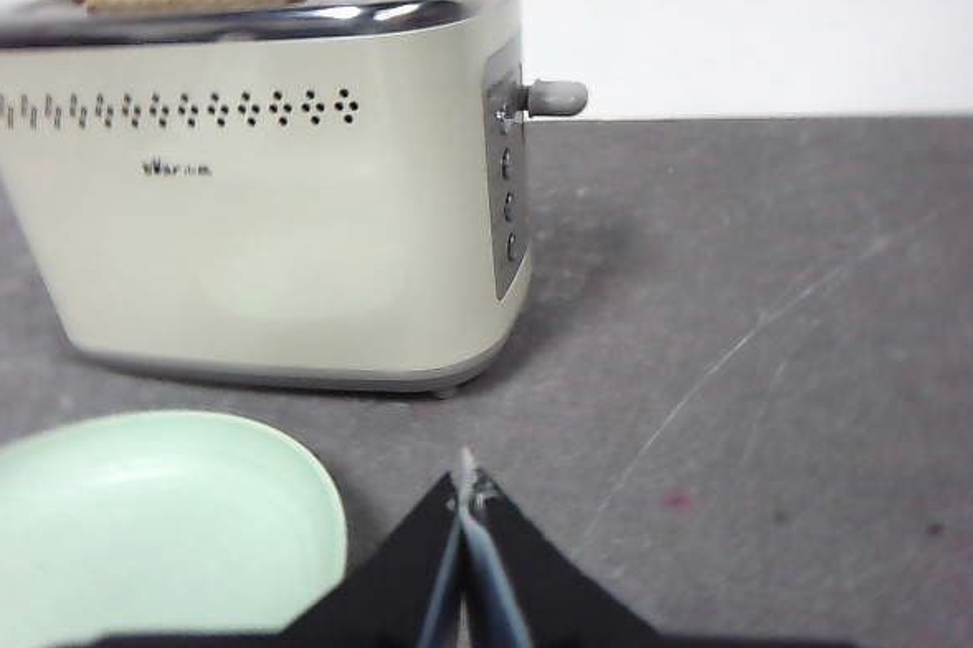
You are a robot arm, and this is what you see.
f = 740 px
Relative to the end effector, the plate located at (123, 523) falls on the left.
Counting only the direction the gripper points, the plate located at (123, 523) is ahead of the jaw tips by 15 cm.
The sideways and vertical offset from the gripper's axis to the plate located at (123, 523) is 14 cm to the left and 11 cm down.
